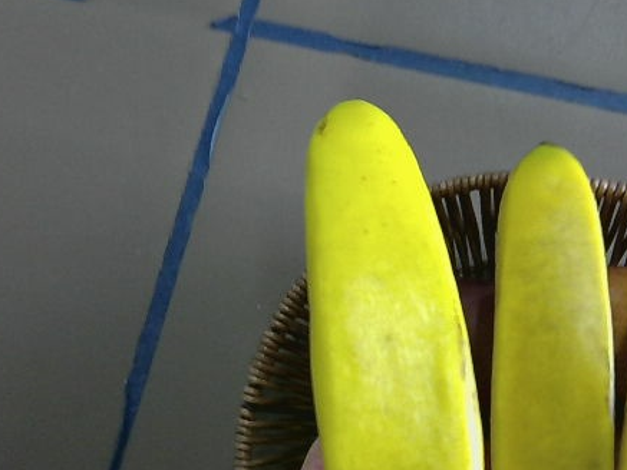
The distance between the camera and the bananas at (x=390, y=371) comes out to 0.135 m.
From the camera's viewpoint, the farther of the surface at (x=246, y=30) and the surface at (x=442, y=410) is the surface at (x=246, y=30).
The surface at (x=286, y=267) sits 0.329 m from the camera.
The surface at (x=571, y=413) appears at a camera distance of 0.202 m.
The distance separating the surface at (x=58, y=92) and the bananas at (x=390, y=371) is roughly 0.295 m.
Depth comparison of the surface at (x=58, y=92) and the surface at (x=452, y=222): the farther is the surface at (x=58, y=92).
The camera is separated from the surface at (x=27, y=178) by 0.360 m.
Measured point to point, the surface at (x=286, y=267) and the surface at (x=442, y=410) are 0.202 m apart.
